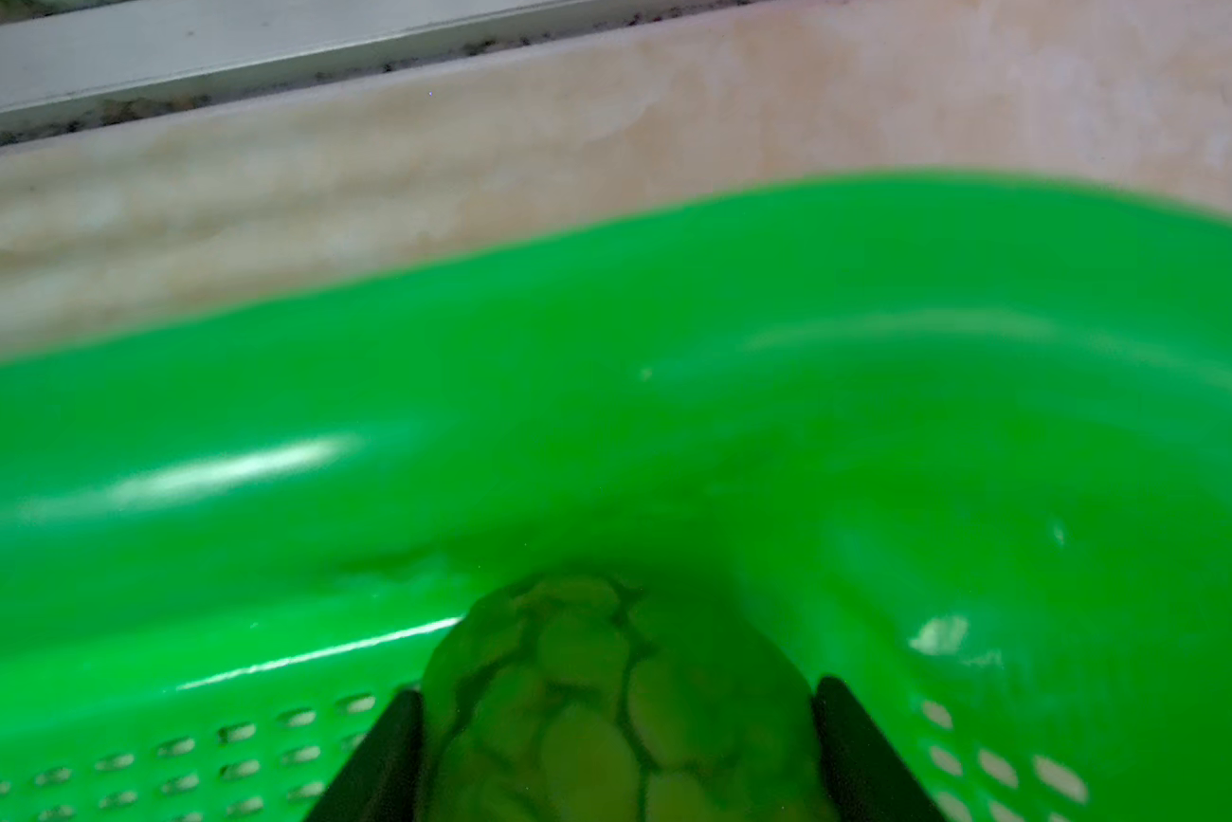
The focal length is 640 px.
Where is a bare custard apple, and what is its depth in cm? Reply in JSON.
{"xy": [625, 818], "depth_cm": 6.6}
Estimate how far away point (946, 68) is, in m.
0.141
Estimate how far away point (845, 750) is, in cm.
7.3
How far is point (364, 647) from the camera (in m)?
0.124
